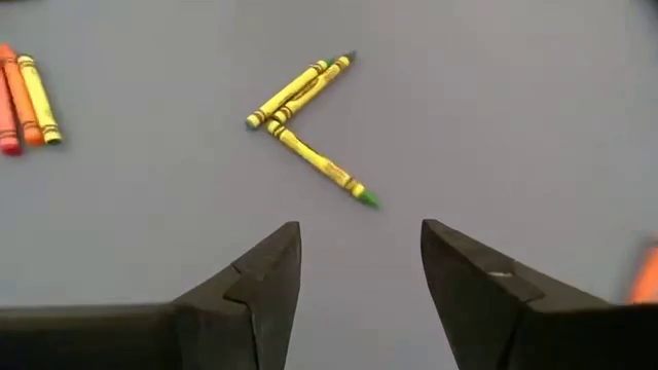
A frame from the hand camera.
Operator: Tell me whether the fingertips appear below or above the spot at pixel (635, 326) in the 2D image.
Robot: above
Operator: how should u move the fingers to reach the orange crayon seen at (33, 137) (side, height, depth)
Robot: left by 19.2 cm, up by 1.1 cm and forward by 10.4 cm
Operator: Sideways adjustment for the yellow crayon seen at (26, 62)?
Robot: left by 21.7 cm
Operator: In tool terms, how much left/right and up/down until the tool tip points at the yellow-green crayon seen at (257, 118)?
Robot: left by 5.9 cm and up by 1.7 cm
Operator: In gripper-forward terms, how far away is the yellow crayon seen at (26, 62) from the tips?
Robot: about 14.5 cm
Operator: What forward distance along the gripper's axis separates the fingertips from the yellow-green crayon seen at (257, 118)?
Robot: about 13.1 cm
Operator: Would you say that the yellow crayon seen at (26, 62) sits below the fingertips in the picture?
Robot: no
